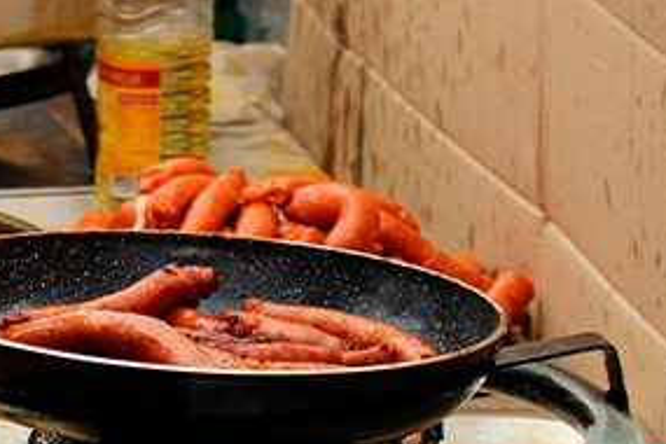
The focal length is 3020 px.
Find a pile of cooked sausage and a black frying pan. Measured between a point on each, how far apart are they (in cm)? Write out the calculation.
Pile of cooked sausage: pixel (300, 218), depth ~ 228.9 cm
Black frying pan: pixel (178, 393), depth ~ 169.0 cm
Gap in the image plane ~ 17.9 cm
Depth gap = 228.9 - 169.0 = 59.9 cm
Distance = sqrt(gap in the image plane**2 + depth gap**2) = sqrt(17.9**2 + 59.9**2) = 62.5 cm
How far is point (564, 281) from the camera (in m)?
2.21
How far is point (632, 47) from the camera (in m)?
2.04
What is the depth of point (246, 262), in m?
2.03
